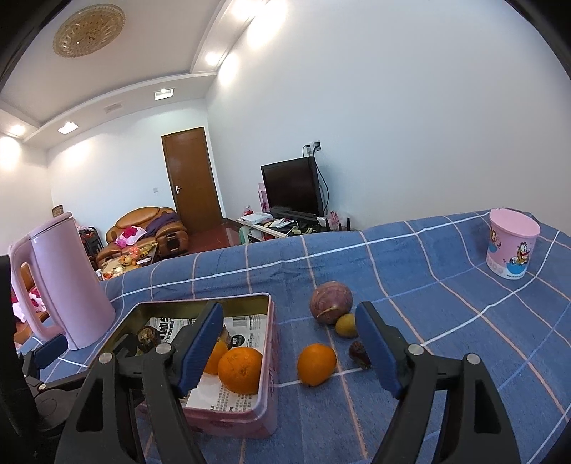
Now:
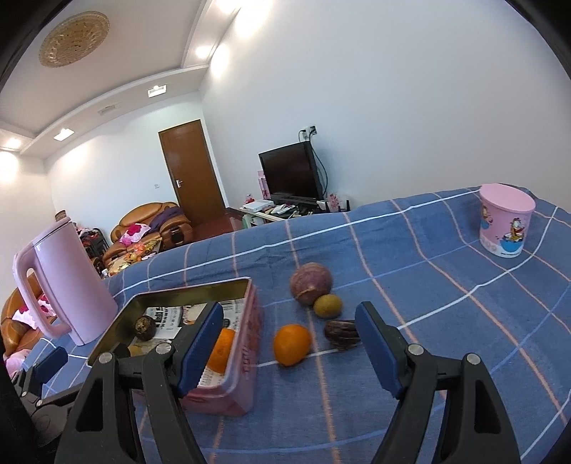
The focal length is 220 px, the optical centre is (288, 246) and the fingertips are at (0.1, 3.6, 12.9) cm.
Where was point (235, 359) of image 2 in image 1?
[264, 382]
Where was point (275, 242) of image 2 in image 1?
[291, 258]
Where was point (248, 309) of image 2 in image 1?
[270, 328]
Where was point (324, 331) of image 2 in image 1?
[350, 350]
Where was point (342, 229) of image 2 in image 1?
[359, 248]
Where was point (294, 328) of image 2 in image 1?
[320, 348]
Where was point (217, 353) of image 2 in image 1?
[240, 373]
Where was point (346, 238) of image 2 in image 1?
[362, 258]
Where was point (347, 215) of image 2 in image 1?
[363, 234]
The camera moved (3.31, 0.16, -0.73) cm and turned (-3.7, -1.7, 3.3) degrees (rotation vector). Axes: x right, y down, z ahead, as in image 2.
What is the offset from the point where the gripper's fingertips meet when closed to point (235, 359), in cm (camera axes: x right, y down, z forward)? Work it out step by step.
Match in image 1: (264, 382)
Lens distortion: too large to triangulate
Depth by eye ≈ 14.8 cm
Right of the camera ≈ -4.1 cm
Down from the camera ≈ 8.6 cm
From the fingertips = (right, down, depth) − fingertips = (-4.1, 8.6, 14.8) − (0.1, 3.6, 12.9) = (-4.2, 5.0, 1.9) cm
If I closed now, would that point be between the fingertips? no
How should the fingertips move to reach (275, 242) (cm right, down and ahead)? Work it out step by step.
Match in image 1: (291, 258)
Lens distortion: small
Without the rotation = (291, 258) rotated by (3.7, 1.7, -3.3) degrees = (298, 243)
Disparity in x = 298 − 275 = 23 px
Pixels from centre = 298 − 288 = 10 px
Depth = (focal length × move right − pixels from centre × move ahead) / disparity = (220 × 3.31 − 10 × (-0.73)) / 23 = (728.2 − (-7.3)) / 23 = 735.5 / 23 = 32.0 cm
Right of the camera = (x − centre x) × depth / focal length = (275 − 288) × 32.0 / 220 = -1.9 cm
Down from the camera = (y − centre y) × depth / focal length = (242 − 246) × 32.0 / 220 = -0.6 cm
From the fingertips = (right, down, depth) − fingertips = (-1.9, -0.6, 32.0) − (0.1, 3.6, 12.9) = (-2.0, -4.2, 19.1) cm
If I closed now, would that point be between the fingertips? no
